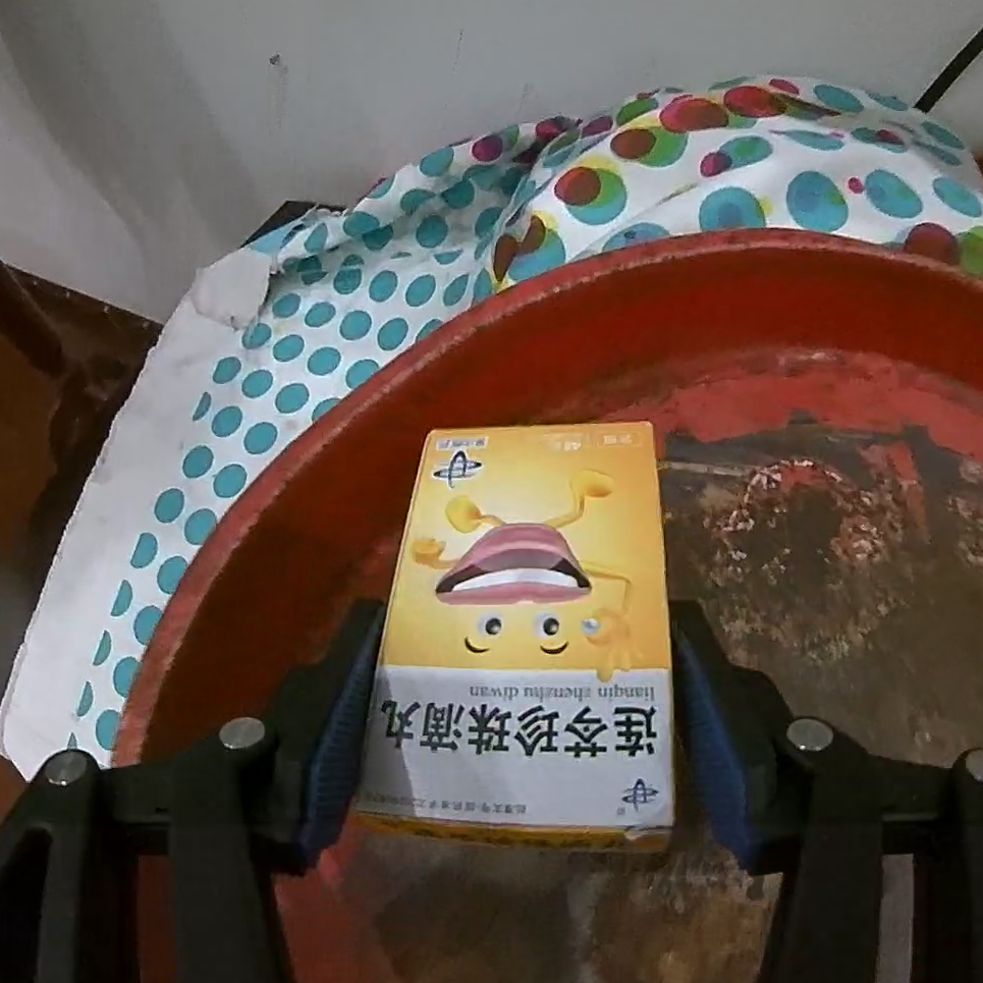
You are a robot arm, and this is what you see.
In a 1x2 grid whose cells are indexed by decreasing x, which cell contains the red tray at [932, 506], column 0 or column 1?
column 0
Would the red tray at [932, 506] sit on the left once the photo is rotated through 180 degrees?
yes
